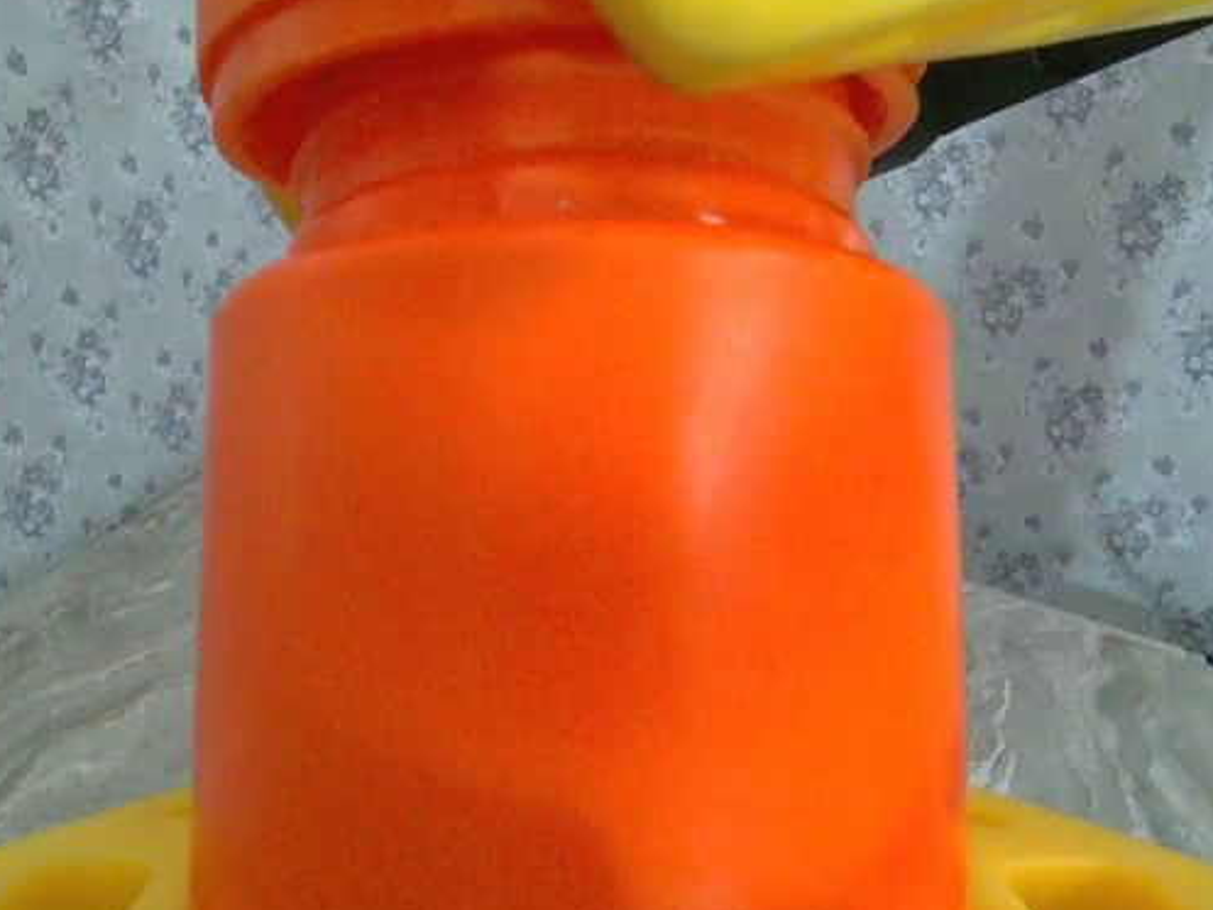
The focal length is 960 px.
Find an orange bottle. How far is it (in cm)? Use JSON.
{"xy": [580, 710], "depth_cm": 4.8}
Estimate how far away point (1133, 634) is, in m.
0.589
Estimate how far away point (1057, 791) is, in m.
0.475
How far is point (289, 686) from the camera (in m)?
0.052
